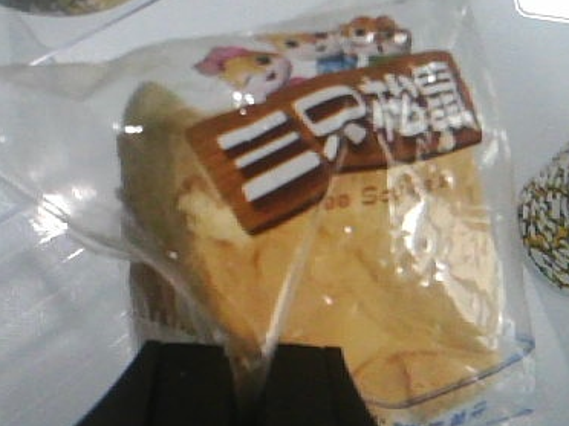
Input: I need the actual distance from point (13, 365) to point (193, 400), not the on-screen one.
A: 6 cm
B: 12 cm
C: 26 cm
Output: C
Input: depth of point (149, 122)
A: 10 cm
B: 16 cm
Output: B
Input: How far is point (193, 400) from where the picture was taken?
A: 10 cm
B: 15 cm
Output: A
Input: I want to know how far point (529, 75) is from the camera.
A: 127 cm
B: 78 cm
C: 206 cm
D: 48 cm
Output: D
Input: What's the range from the camera to point (138, 272)?
A: 6 cm
B: 10 cm
C: 16 cm
D: 25 cm
Output: C
Input: In this picture, how far from the camera is point (14, 361)?
A: 16 cm
B: 33 cm
Output: B
Input: Point (13, 365) — depth?
A: 17 cm
B: 12 cm
C: 33 cm
D: 24 cm
Output: C
Input: Could you estimate how far point (453, 275) is from the camera?
A: 8 cm
B: 15 cm
Output: B
